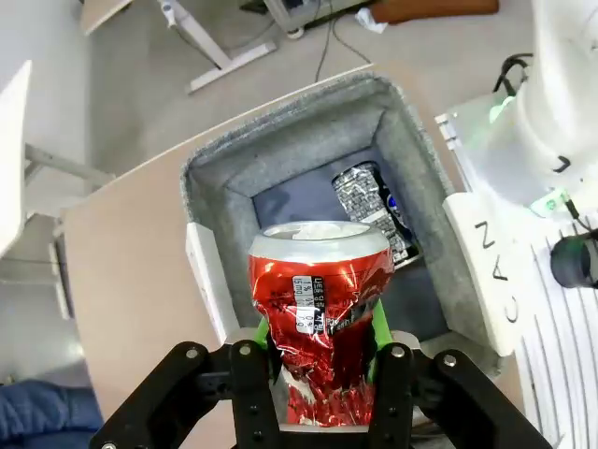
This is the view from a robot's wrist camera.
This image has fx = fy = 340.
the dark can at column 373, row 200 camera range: 0.319 m
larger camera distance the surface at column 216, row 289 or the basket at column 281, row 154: the basket at column 281, row 154
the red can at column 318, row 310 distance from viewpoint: 0.105 m
